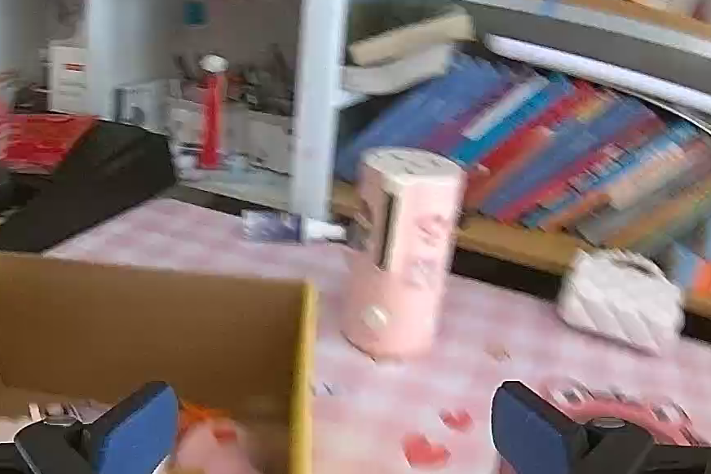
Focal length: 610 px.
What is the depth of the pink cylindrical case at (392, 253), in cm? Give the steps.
True size ~ 8.1 cm
Edge pixels: (353, 248), (451, 262)
Apparent size = sqrt((451 - 353)**2 + (262 - 248)**2) = 99 px
Depth = focal length * true size / apparent size = 610 * 8.1 / 99 = 49.9 cm
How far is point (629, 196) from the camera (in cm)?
64.4
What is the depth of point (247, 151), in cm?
90.8
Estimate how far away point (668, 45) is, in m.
0.595
